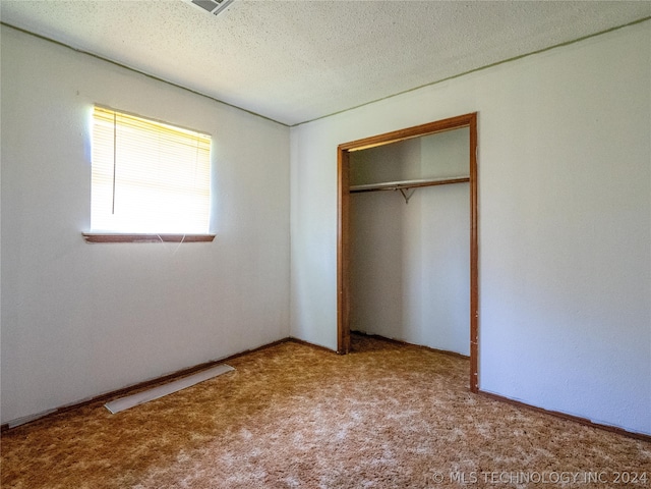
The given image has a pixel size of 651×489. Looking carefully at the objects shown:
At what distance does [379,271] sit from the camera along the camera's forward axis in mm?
3895

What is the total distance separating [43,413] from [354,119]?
3342 mm

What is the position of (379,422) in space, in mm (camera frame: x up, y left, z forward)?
(-1146, -351, 2070)

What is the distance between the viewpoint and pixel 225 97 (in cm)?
298

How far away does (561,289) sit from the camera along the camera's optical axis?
83.6 inches

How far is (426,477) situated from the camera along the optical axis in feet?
5.21

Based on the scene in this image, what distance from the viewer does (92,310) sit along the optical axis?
2291mm

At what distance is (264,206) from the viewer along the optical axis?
350 cm

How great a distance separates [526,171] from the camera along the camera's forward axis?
2.24m

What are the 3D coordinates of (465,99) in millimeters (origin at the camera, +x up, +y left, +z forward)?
(1136, -1096, 2514)

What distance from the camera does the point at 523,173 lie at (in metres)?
2.25

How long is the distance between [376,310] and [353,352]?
0.72 m

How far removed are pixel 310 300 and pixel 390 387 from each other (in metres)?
1.35

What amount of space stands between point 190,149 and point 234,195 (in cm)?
57

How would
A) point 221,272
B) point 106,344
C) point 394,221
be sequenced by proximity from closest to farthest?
point 106,344
point 221,272
point 394,221

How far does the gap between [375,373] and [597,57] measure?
2.76 meters

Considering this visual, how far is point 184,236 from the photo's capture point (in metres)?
2.78

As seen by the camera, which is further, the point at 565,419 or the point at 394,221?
the point at 394,221

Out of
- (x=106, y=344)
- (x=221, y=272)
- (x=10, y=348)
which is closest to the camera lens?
(x=10, y=348)

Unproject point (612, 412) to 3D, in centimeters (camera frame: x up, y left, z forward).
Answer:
(-103, -176, 197)

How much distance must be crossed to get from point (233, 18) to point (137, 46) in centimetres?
79

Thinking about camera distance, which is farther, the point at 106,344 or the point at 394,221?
the point at 394,221

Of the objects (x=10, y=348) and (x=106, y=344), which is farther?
(x=106, y=344)
